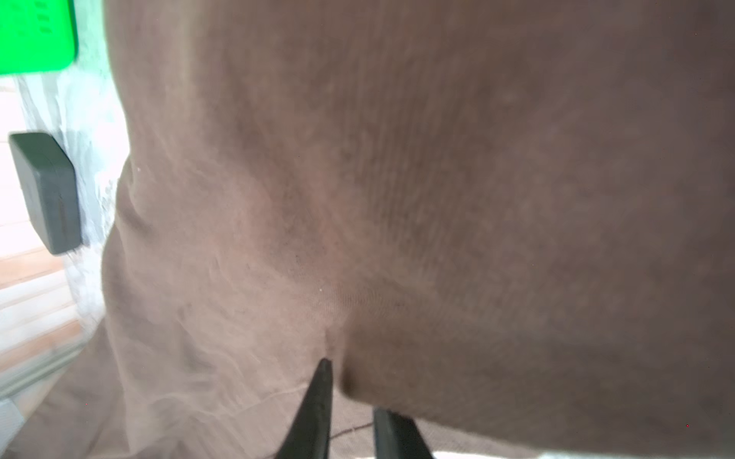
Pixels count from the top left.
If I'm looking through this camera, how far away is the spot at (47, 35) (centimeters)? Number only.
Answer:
18.6
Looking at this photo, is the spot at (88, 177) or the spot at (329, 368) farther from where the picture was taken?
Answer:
spot at (88, 177)
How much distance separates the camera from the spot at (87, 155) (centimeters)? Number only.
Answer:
26.8
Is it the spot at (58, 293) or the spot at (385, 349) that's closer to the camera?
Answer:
spot at (385, 349)
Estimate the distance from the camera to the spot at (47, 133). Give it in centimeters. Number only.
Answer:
31.2
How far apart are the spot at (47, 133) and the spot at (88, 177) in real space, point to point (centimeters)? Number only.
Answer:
9.7
